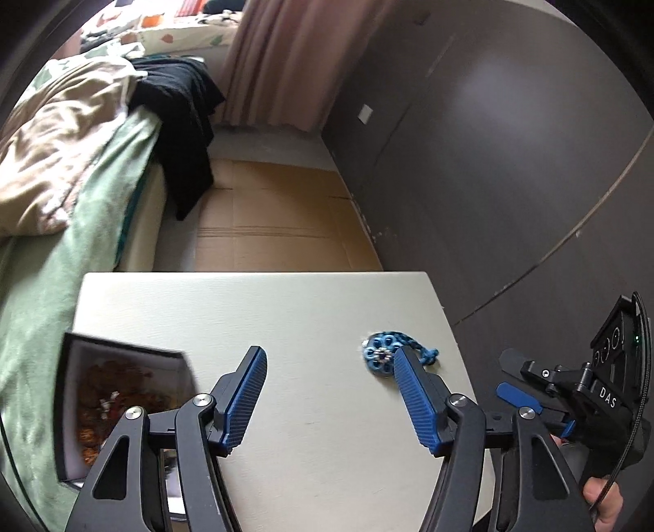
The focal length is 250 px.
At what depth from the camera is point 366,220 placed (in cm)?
106.7

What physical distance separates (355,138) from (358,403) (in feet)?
4.026

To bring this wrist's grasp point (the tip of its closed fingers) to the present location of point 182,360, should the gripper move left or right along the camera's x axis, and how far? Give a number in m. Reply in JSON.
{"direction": "left", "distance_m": 0.092}

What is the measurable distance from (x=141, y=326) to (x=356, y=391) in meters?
0.211

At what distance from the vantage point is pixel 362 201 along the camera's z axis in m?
1.092

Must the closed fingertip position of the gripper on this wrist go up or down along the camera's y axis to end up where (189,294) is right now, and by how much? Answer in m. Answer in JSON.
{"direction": "up", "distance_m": 0.025}

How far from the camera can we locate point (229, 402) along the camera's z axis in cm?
7.0

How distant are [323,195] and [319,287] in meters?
0.928

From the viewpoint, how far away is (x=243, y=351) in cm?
20.8

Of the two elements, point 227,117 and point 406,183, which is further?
point 227,117

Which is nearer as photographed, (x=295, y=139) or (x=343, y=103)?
(x=343, y=103)

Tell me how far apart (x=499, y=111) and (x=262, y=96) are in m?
1.174

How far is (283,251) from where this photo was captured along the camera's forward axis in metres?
0.854

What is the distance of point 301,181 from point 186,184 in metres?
0.553

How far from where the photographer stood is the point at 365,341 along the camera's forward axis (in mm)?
258

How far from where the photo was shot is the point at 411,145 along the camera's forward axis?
2.569 feet

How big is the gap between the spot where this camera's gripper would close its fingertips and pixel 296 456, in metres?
0.119

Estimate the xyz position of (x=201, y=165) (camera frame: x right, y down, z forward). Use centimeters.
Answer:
(-45.1, -42.1, 73.6)

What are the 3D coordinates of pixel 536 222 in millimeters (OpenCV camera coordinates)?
(489, -146, 431)

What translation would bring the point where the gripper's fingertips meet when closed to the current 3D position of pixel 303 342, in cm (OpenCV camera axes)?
(-2.4, 2.0, 10.4)

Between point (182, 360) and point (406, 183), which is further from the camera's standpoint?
point (406, 183)

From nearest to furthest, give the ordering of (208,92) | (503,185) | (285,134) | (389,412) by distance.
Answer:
(389,412) < (503,185) < (208,92) < (285,134)

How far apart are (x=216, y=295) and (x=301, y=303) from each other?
0.086 m

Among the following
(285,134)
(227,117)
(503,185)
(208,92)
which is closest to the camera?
(503,185)

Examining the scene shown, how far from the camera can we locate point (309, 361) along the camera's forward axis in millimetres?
226

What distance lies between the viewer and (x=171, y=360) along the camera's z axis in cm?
13.8

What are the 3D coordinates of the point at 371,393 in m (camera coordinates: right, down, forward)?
(0.042, 0.106, 0.229)
